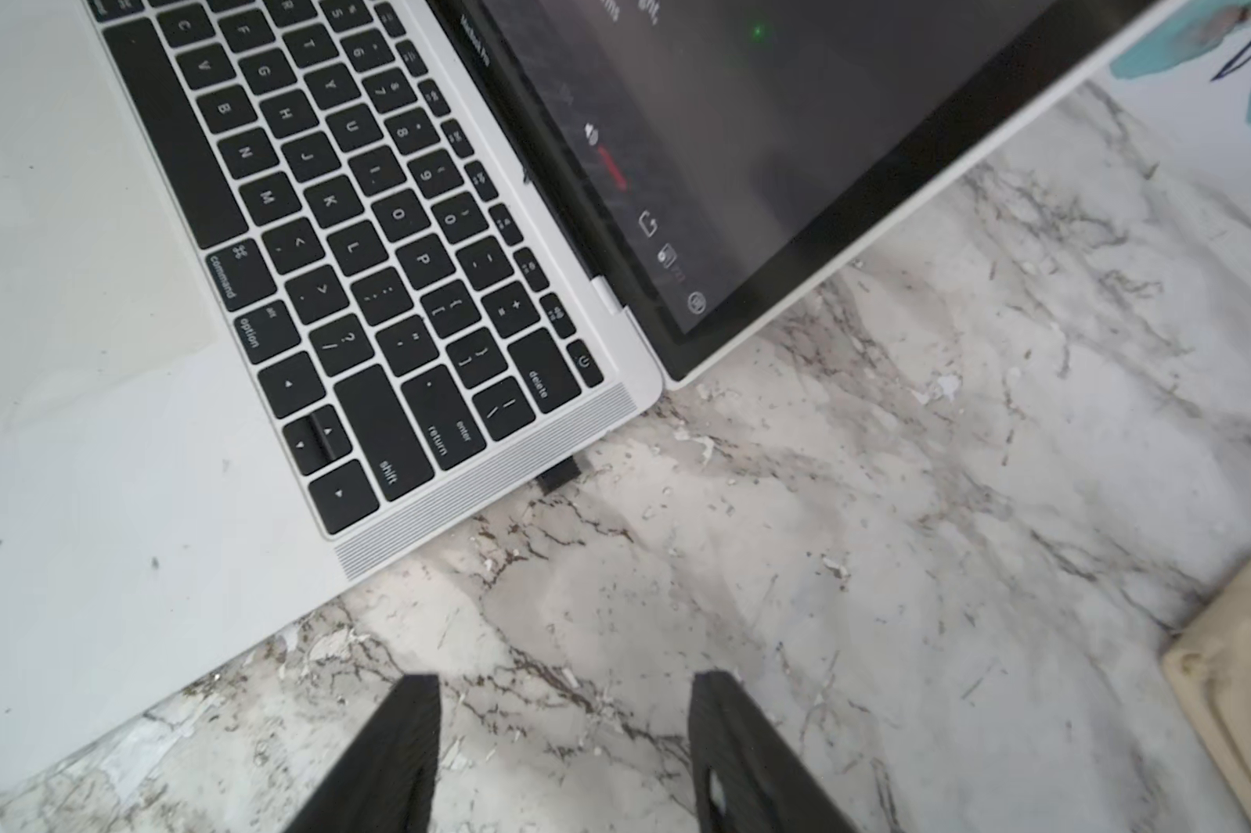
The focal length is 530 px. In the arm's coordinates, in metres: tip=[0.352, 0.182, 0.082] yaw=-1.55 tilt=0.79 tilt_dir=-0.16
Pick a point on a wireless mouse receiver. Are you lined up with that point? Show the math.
Wireless mouse receiver: pixel (561, 472)
Going straight down, the gripper lands at: (513, 659)
Offset right in the image ≈ 0.014 m
Offset up in the image ≈ 0.053 m
Image right, in the arm's axes = (cos(yaw), sin(yaw)) = (cos(-1.55), sin(-1.55)) = (0.021, -1.000)
Image up, in the arm's axes = (-sin(yaw), cos(yaw)) = (1.000, 0.021)
Move = offset right × image right + offset up × image up = 0.014 × (0.021, -1.000) + 0.053 × (1.000, 0.021) = (0.053, -0.013) m
New position = tip + move = (0.352, 0.182) + (0.053, -0.013) = (0.405, 0.169) m
Length of the move = √(0.053² + (-0.013)²) = 0.055 m
Lined up (within 0.02 m)? 0.055 ≥ 0.02, so no
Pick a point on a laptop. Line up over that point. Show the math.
Laptop: pixel (80, 551)
Going straight down, the gripper lands at: (513, 659)
Offset right in the image ≈ -0.122 m
Offset up in the image ≈ 0.028 m
Image right, in the arm's axes = (cos(yaw), sin(yaw)) = (cos(-1.55), sin(-1.55)) = (0.021, -1.000)
Image up, in the arm's axes = (-sin(yaw), cos(yaw)) = (1.000, 0.021)
Move = offset right × image right + offset up × image up = -0.122 × (0.021, -1.000) + 0.028 × (1.000, 0.021) = (0.025, 0.123) m
New position = tip + move = (0.352, 0.182) + (0.025, 0.123) = (0.377, 0.305) m
Length of the move = √(0.025² + 0.123²) = 0.126 m
Lined up before the move (within 0.02 m)? 0.126 ≥ 0.02, so no
